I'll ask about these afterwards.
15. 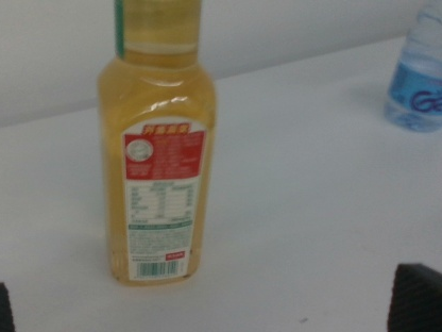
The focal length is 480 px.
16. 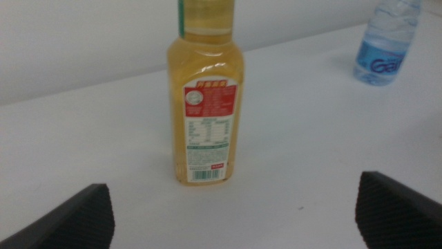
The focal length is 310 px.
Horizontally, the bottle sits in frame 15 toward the right.
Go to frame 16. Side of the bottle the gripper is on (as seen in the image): left
